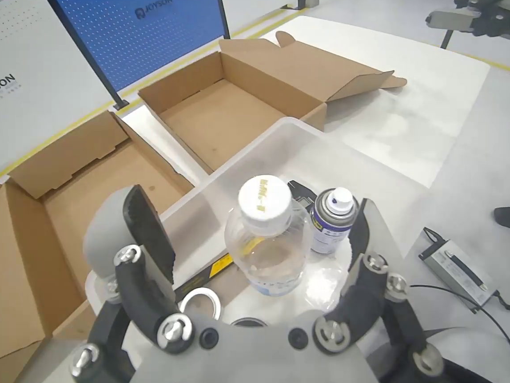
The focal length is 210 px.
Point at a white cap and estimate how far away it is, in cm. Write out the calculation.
Pixel: (339, 202)
Endpoints: (330, 191), (349, 211)
Apparent size = √((349 − 330)² + (211 − 191)²) = 28 px
True size ≈ 2.3 cm
Distance = focal length × true size / apparent size = 210 × 2.3 / 28 = 17.2 cm
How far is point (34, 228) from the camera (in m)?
0.31
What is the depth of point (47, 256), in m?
0.28
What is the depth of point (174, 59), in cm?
227.6
